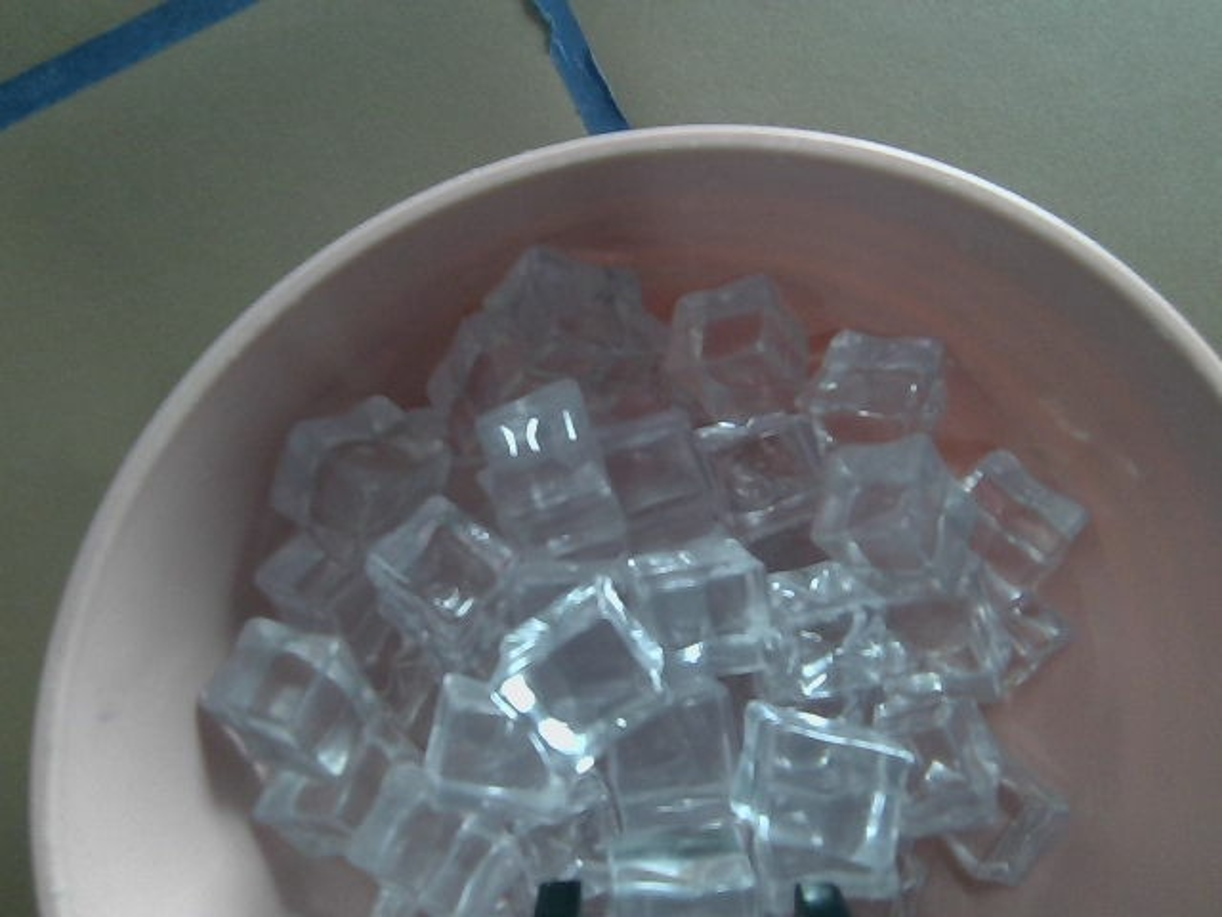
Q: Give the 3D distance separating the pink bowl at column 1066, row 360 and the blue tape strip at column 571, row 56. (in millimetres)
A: Somewhere around 142 millimeters.
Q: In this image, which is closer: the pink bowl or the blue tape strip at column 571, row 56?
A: Looks like the pink bowl.
